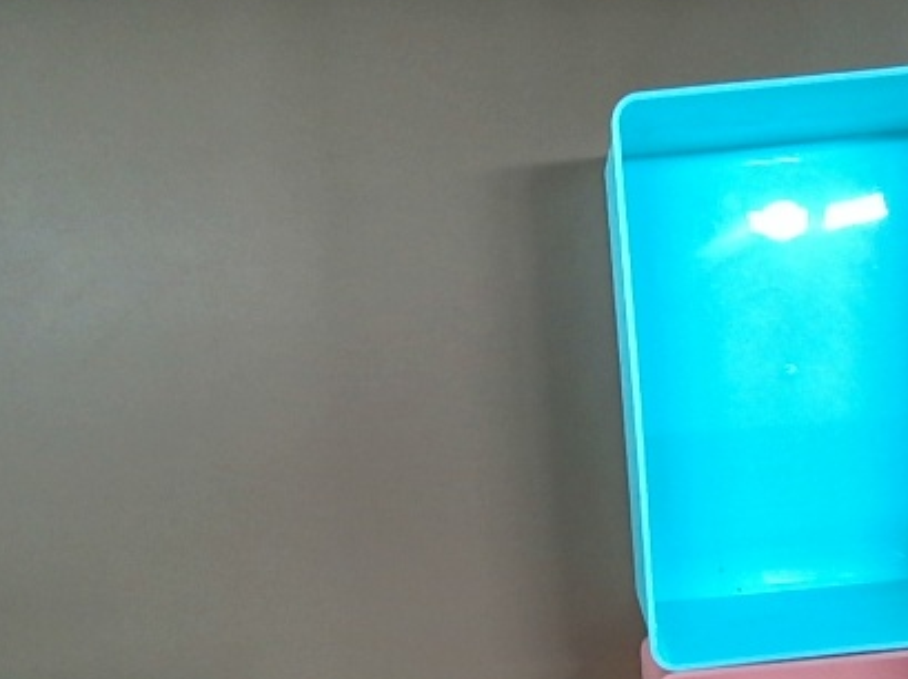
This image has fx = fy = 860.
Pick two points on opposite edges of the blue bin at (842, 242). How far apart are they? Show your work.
Physical size: about 32.3 cm
Edge pixels: (830, 75), (873, 648)
Apparent size = sqrt((873 - 830)^2 + (648 - 75)^2) = 575 px
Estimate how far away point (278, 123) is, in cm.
54.9
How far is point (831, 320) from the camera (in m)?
0.57
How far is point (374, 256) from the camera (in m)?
0.56
